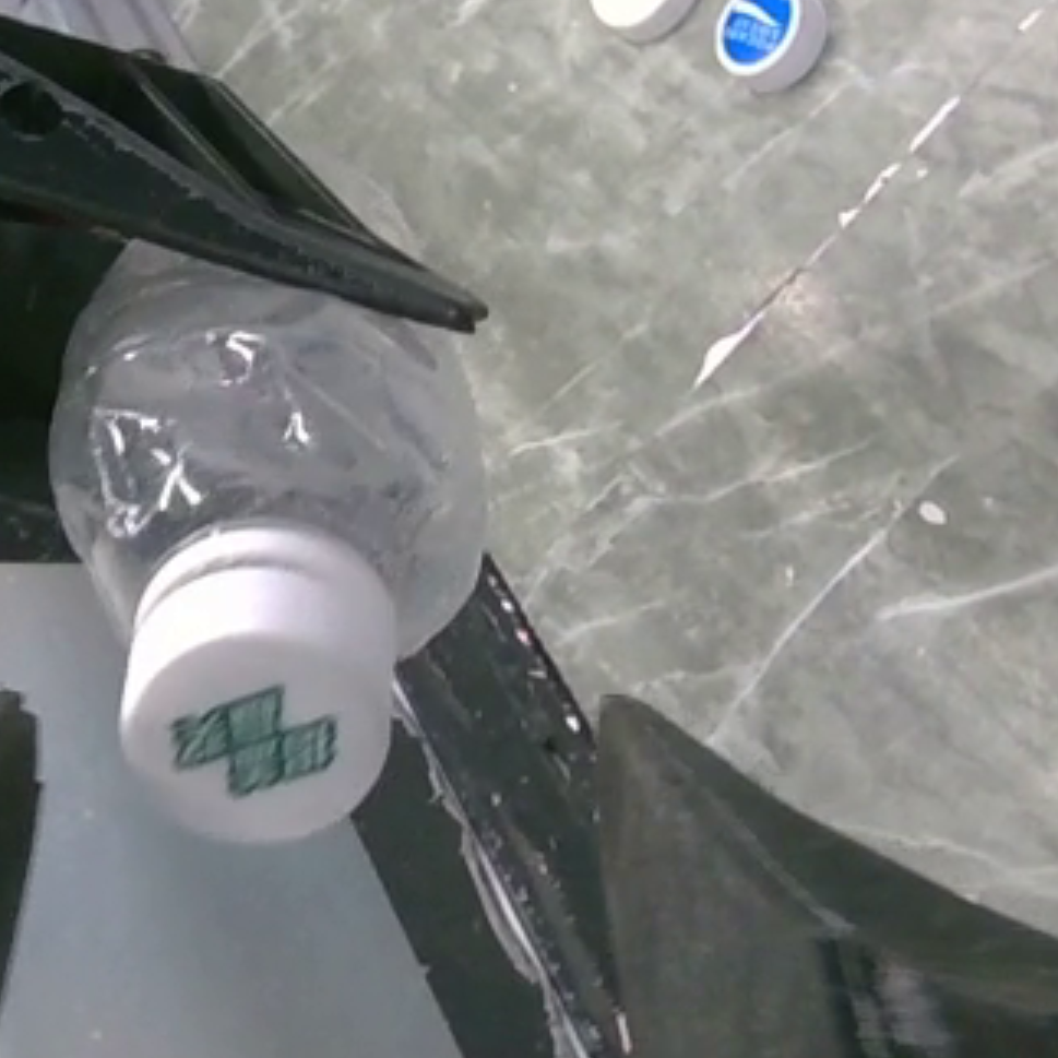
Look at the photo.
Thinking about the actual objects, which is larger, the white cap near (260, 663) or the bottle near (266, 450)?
The bottle

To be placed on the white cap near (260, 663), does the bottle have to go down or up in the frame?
Down

